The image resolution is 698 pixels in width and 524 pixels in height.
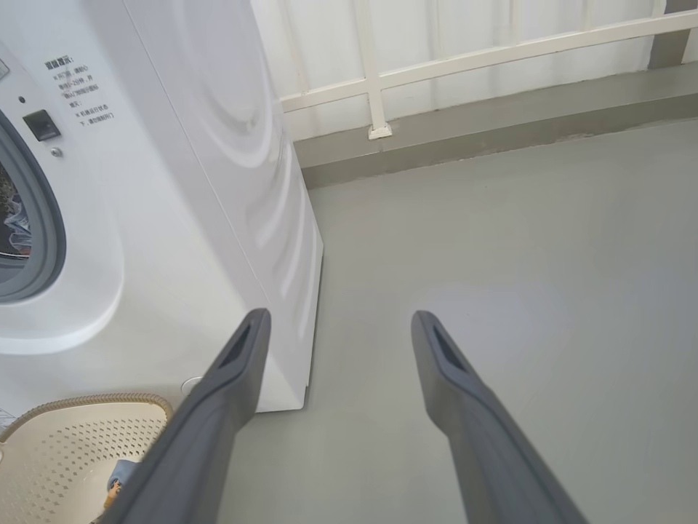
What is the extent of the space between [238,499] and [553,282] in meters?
0.547

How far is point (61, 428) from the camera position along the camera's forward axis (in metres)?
0.462

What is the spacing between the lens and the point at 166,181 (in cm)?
26.8

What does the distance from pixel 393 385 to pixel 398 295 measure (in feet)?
0.576

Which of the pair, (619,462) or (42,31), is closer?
(42,31)

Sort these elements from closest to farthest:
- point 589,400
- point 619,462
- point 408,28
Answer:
1. point 619,462
2. point 589,400
3. point 408,28

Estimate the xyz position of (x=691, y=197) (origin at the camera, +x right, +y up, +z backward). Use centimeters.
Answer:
(61.8, 11.6, -64.5)

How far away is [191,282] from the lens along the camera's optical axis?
0.334 meters

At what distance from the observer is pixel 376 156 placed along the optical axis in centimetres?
92.7

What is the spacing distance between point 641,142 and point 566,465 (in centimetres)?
79.4

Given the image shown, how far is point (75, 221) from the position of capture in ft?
1.029

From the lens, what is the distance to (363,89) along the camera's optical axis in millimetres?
905

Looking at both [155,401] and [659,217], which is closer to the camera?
[155,401]

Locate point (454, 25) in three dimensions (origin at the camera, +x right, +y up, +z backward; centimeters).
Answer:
(26.5, 59.2, -88.2)

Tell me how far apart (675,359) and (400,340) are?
0.338m

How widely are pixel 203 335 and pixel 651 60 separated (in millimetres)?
1305

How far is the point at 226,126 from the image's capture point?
0.367m

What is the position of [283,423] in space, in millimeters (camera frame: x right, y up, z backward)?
(-90, -225, -490)

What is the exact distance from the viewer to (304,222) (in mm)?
628

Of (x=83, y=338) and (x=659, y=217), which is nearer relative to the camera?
(x=83, y=338)

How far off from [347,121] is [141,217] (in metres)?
0.839

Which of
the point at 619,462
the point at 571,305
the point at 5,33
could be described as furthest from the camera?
the point at 571,305

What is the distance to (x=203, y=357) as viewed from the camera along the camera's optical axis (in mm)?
409
